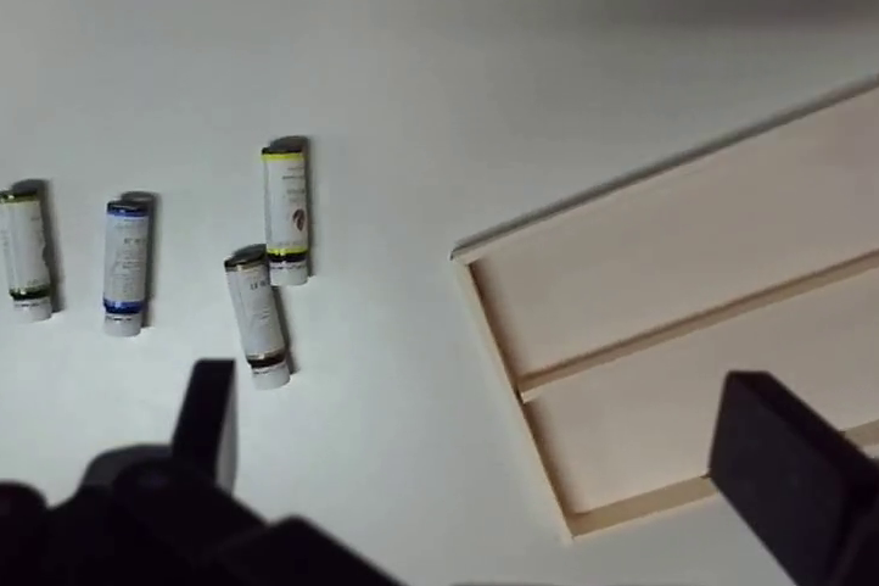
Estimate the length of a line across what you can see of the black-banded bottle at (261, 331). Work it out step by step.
Actual size ≈ 8.7 cm
Edge pixels: (243, 248), (274, 388)
Size in pixels = √((274 − 243)² + (388 − 248)²) = 143 px
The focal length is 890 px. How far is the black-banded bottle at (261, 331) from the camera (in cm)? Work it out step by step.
Distance from the camera = focal length × actual size / size in pixels = 890 × 8.7 / 143 = 54.1 cm
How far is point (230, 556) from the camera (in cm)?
9.3
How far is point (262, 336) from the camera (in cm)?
51.7
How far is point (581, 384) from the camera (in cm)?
51.5
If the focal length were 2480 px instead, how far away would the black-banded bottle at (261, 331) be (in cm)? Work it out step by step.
Distance from the camera = focal length × actual size / size in pixels = 2480 × 8.7 / 143 = 150.9 cm
